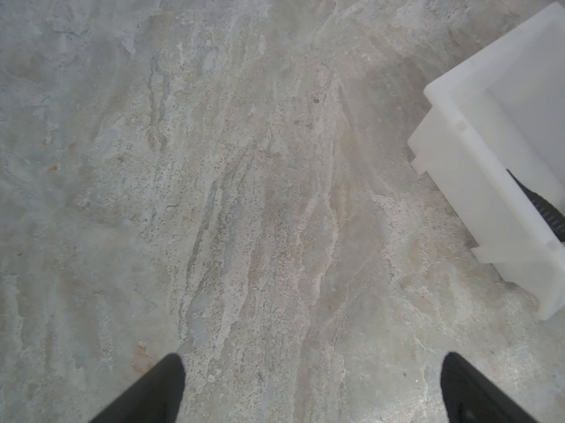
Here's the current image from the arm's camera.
**Question:** Distance, the spot at (196, 404) to the spot at (439, 68) in m?
**Answer:** approx. 0.358 m

**Question:** What is the distance between the camera and the spot at (84, 35) in m?
**Answer:** approx. 0.302 m

**Question:** the depth at the spot at (163, 63) in m?
**Answer:** approx. 0.284 m

**Question:** farther from camera: the spot at (195, 155) than the spot at (409, 298)? True or false?
**Answer:** true

**Question:** Which sits in front relative to the camera, the spot at (65, 168) or the spot at (196, 404)?
**Answer:** the spot at (196, 404)

**Question:** how far is the spot at (84, 35) from the spot at (163, 63) in real life
I need it in m.
**Answer:** approx. 0.092 m

**Question:** Estimate the camera's range to the spot at (439, 68). I need it in m.
**Answer:** approx. 0.245 m

